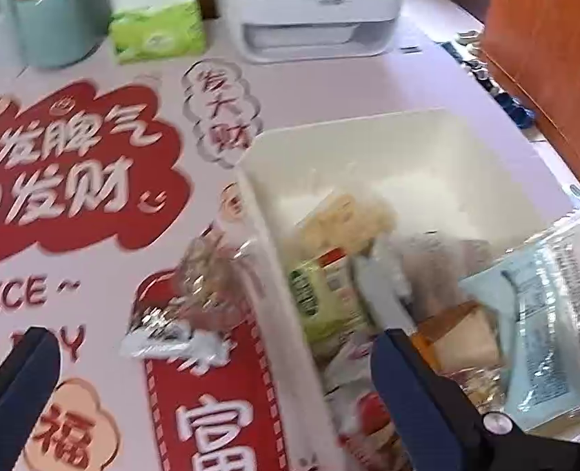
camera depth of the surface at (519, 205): 0.34 metres
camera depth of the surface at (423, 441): 0.08 metres
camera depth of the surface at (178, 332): 0.31 metres
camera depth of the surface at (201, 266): 0.33 metres
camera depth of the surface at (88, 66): 0.54 metres
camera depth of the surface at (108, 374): 0.30 metres
